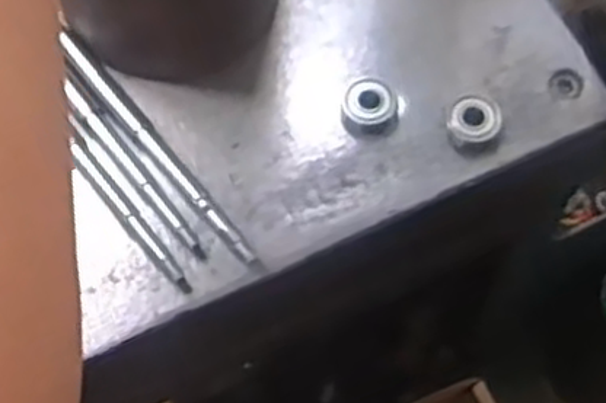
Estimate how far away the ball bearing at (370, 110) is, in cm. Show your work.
Endpoints: (369, 77), (369, 135)
Actual span ≈ 3.3 cm
Apparent span = 135 − 77 = 58 px
Focal length ≈ 970 px
Depth = focal length × actual span / apparent span = 970 × 3.3 / 58 = 55.2 cm
